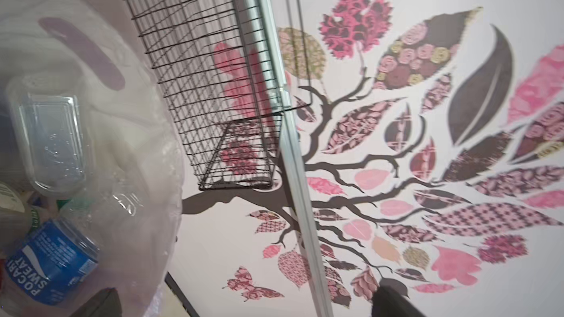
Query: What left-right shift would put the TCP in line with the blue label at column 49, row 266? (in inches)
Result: left 6.5
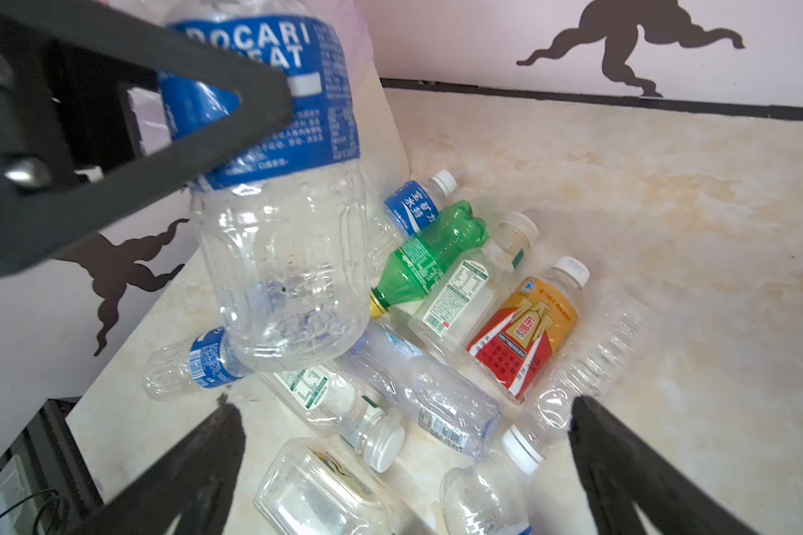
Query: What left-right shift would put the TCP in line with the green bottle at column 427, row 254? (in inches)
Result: right 1.1
